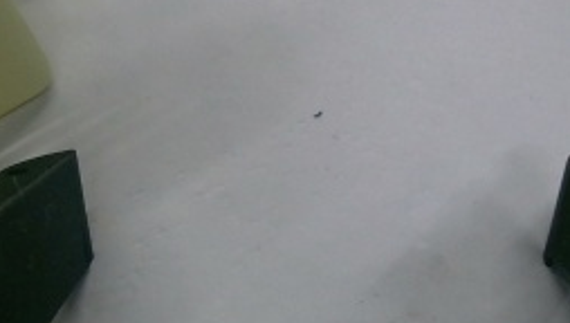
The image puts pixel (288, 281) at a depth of 9.3 cm.
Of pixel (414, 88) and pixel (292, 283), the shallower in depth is pixel (292, 283).
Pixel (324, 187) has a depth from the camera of 10.2 cm.
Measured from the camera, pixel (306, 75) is 11.6 cm away.
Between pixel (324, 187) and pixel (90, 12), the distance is 7.4 cm.
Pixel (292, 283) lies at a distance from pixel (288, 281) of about 0.1 cm.
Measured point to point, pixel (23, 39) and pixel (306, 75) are 6.0 cm apart.
